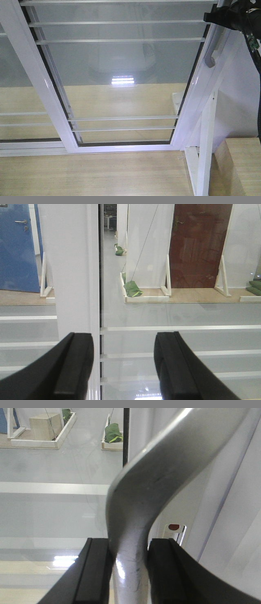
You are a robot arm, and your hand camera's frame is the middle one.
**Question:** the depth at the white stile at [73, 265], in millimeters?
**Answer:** 343 mm.

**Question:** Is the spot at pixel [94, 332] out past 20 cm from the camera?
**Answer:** Yes.

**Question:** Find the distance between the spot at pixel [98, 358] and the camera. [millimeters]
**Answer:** 414 mm.

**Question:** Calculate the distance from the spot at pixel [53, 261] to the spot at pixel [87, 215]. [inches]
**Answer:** 3.8 in.

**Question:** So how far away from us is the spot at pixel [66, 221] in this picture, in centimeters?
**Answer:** 31.2 cm.

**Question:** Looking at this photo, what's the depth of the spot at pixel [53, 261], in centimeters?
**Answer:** 34.2 cm.

